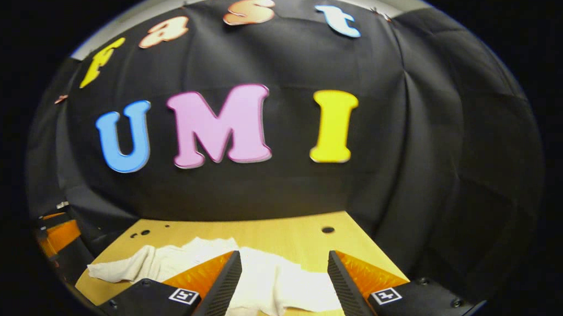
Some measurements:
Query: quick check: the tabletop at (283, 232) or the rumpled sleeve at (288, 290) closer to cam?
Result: The rumpled sleeve
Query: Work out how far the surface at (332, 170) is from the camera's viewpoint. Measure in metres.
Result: 0.683 meters
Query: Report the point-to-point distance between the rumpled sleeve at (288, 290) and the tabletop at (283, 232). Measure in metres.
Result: 0.314 meters
